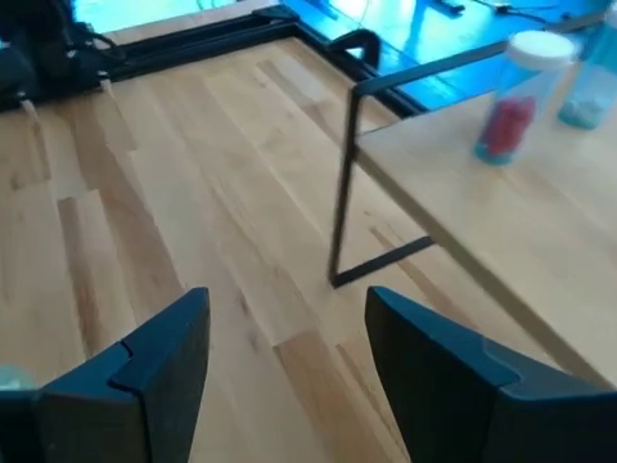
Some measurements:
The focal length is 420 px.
* **in-plane offset from the gripper's centerline to the white cap at (539, 50):** 11.7 centimetres to the right / 6.7 centimetres up
* **remaining fingertip advance to the white cap at (539, 50):** 10.7 centimetres
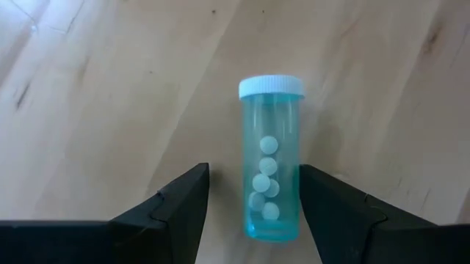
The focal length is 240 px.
* **in-plane offset from the gripper's centerline to the white cap at (265, 83):** 0.1 centimetres to the right / 4.2 centimetres up
